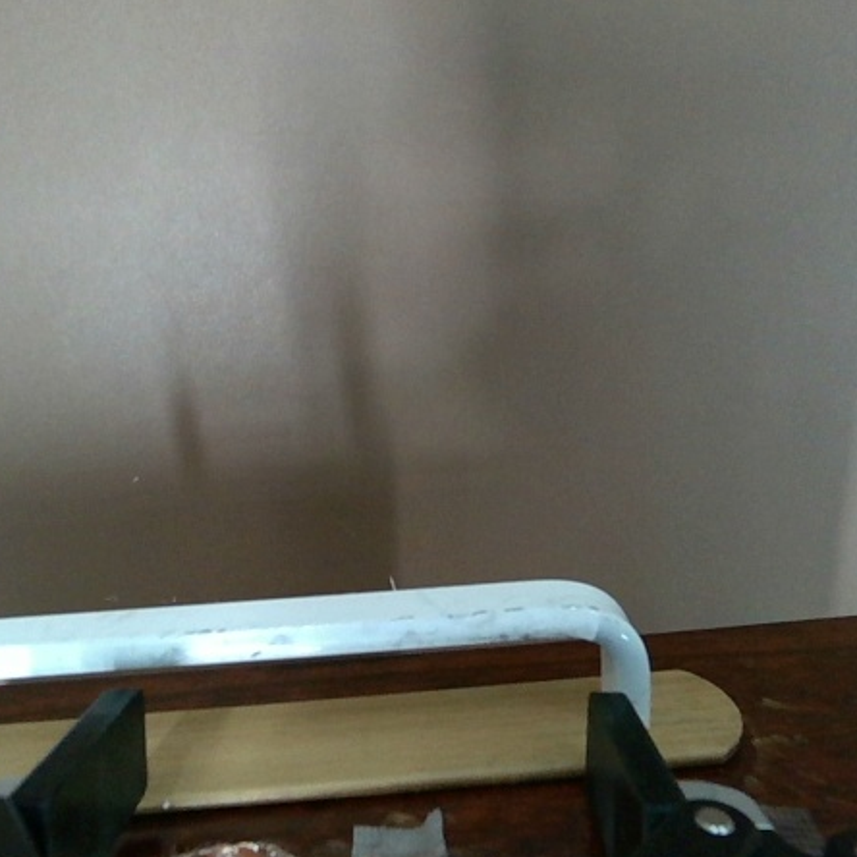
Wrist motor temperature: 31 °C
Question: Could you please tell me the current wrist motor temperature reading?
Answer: The wrist motor temperature reading is 31 °C.

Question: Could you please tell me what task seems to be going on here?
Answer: The gripper seems to be reaching towards a handle, perhaps to grasp it.

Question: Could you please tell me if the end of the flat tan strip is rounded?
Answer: Yes, it is rounded.

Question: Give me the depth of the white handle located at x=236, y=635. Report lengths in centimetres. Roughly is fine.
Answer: 15 cm

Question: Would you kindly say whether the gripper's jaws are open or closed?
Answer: They are open.

